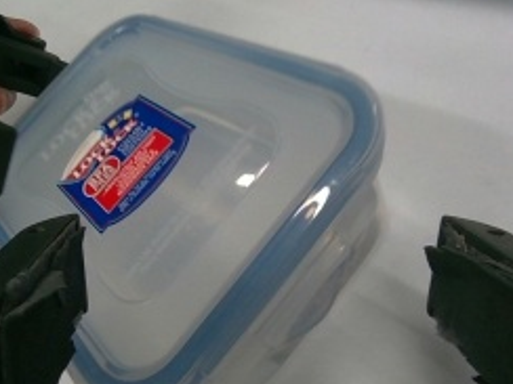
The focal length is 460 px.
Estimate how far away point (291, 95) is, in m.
0.109
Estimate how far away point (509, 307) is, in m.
0.071
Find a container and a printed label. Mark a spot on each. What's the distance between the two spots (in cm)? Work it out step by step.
Container: at (200, 137), depth ≈ 11.6 cm
Printed label: at (120, 164), depth ≈ 12.5 cm
Offset across the image ≈ 2.3 cm
Depth offset = 12.5 - 11.6 = 0.9 cm
Straight-line distance = √(offset across the image² + depth offset²) = √(2.3² + 0.9²) = 2.5 cm
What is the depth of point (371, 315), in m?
0.126
